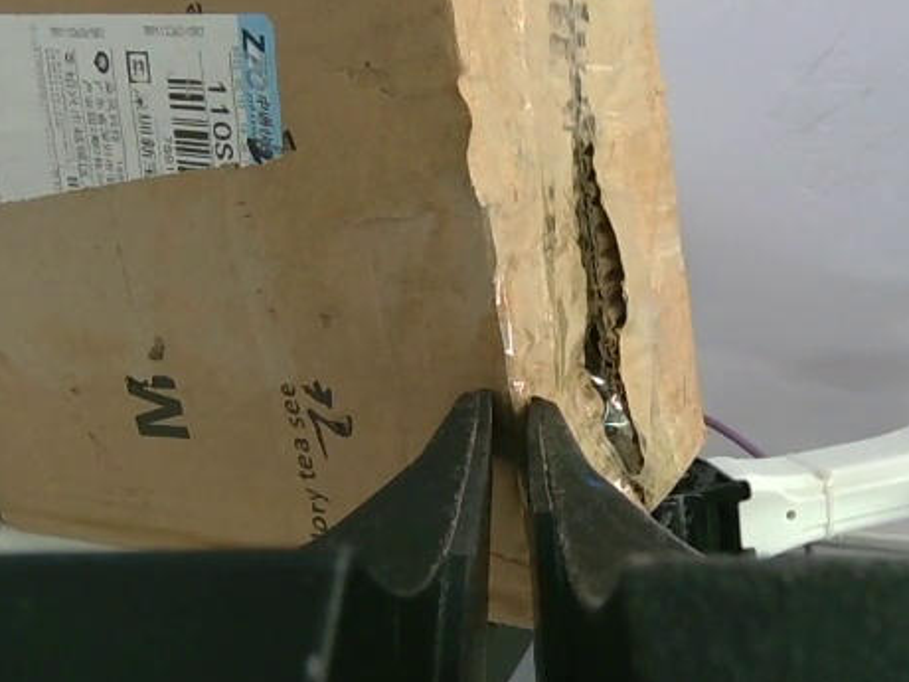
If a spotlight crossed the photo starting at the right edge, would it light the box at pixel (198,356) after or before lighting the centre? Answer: after
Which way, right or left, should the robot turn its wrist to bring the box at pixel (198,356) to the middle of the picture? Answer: left
